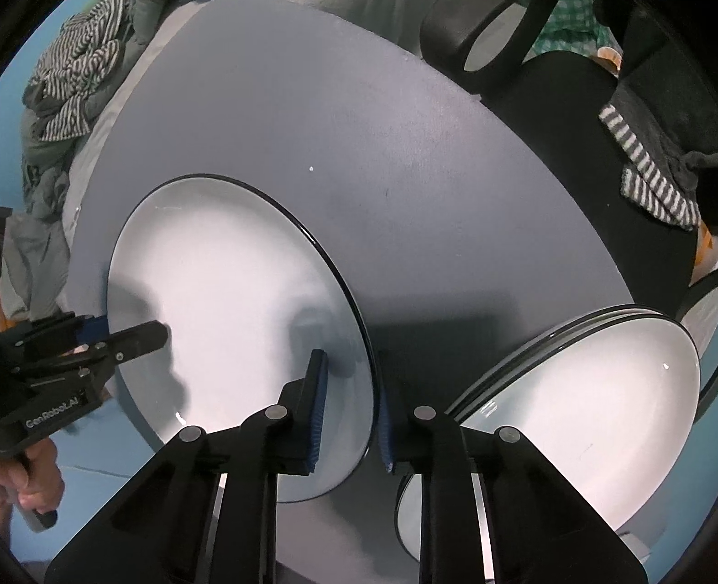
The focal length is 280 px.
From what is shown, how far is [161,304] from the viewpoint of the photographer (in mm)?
136

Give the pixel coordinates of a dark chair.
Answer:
(542, 108)

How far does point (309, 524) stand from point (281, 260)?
0.611 feet

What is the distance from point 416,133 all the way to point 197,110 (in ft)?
0.396

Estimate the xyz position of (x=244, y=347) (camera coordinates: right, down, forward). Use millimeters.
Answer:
(-57, 28, 131)

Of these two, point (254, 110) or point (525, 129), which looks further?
point (254, 110)

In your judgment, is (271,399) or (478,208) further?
(271,399)

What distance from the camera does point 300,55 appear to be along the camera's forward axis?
0.098 metres

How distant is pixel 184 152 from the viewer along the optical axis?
0.120 metres

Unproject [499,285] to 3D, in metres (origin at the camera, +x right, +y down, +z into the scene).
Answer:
(0.056, -0.002, 0.102)

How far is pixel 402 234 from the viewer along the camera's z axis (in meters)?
0.106

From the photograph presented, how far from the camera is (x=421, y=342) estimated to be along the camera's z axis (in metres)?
0.114

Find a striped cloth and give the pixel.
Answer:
(76, 67)

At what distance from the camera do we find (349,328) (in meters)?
0.114

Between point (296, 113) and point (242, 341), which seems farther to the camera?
point (242, 341)

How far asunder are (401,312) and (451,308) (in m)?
0.020

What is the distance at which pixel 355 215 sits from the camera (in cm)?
10.9

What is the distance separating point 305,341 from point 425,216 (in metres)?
0.073

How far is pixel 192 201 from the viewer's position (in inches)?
4.13
